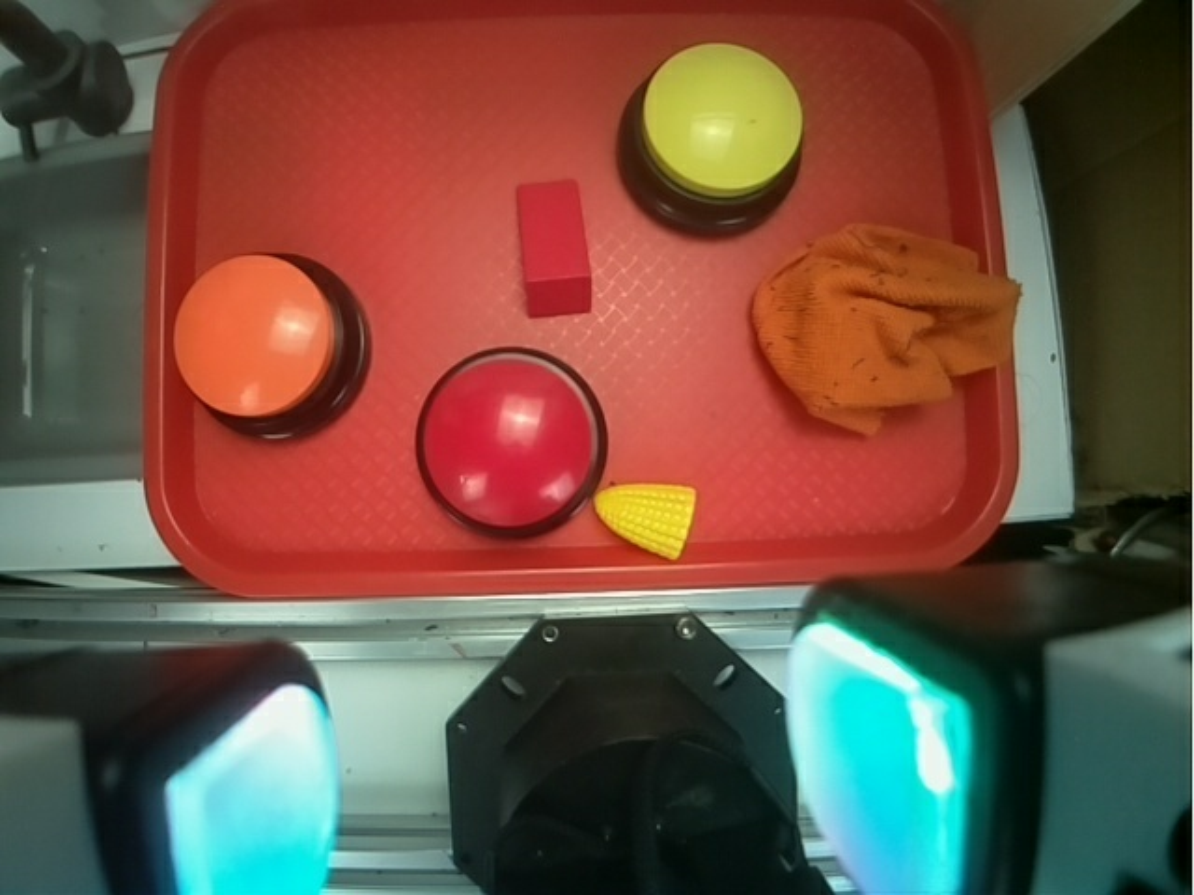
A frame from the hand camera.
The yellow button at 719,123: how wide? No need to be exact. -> About 7 cm.
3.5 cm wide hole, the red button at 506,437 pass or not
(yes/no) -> No.
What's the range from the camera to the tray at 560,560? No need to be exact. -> About 28 cm.
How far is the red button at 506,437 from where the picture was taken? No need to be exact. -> About 25 cm.
